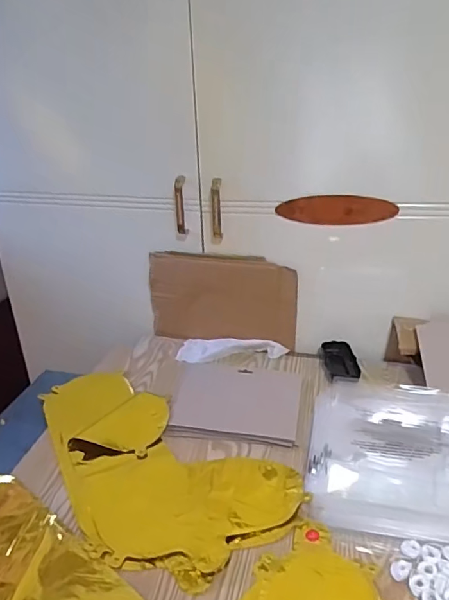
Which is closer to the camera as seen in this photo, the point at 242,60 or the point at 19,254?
the point at 242,60

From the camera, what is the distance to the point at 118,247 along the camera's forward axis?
1.407 meters

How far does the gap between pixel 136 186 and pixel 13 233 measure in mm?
448

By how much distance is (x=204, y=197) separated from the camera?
851mm

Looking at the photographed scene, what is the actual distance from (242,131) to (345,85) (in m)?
0.170

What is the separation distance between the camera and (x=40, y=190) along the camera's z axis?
118.2 centimetres

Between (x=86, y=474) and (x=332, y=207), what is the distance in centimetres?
55.3

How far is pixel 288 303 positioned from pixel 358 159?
10.90 inches

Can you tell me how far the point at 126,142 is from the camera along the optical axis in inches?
55.63

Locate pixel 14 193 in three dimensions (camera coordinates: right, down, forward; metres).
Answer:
(-0.482, -0.245, 1.105)

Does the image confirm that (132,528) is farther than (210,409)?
No

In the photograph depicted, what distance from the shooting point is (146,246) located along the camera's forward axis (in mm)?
1481

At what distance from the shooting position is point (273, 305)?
89.7 centimetres

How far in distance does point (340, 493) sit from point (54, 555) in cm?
34.3

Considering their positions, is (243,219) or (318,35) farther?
(243,219)

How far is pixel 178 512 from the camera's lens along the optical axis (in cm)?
58.1

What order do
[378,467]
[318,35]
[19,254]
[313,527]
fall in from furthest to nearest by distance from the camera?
[19,254]
[318,35]
[378,467]
[313,527]

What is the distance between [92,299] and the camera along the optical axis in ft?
4.473

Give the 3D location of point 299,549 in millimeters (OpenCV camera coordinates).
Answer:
(84, 278, 538)

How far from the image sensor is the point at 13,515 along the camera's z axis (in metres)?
0.591

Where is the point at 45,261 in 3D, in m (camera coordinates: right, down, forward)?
(-0.450, -0.096, 1.208)

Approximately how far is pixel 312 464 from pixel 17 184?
2.965ft

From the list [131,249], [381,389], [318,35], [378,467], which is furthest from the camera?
[131,249]
